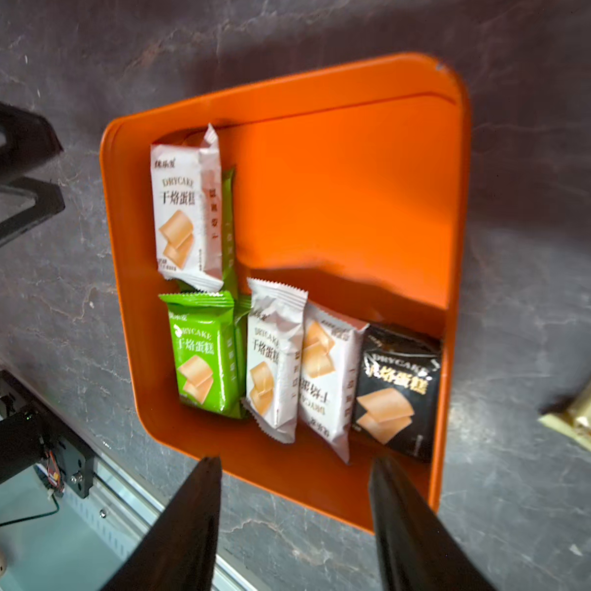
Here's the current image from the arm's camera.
Prompt: Splitting the image down the middle, would the left piece hold less or more of the black cookie packet at (401,355) than the right piece?
Response: less

Prompt: In the camera's image, would moving the black cookie packet at (401,355) straight to the right head it toward the bright green packet at (200,312)?
Response: no

Prompt: Does the left side of the frame lie nearer to the white packet at (184,169) than the right side does?
Response: yes

